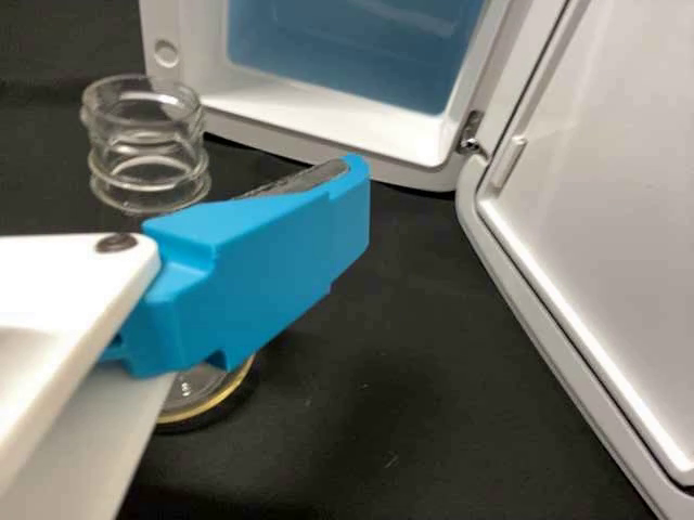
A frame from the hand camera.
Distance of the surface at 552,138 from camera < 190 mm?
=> no
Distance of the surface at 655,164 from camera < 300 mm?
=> yes
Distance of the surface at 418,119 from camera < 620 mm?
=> yes
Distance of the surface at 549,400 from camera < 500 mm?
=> yes
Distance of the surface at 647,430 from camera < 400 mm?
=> yes
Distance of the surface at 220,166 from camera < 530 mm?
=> yes
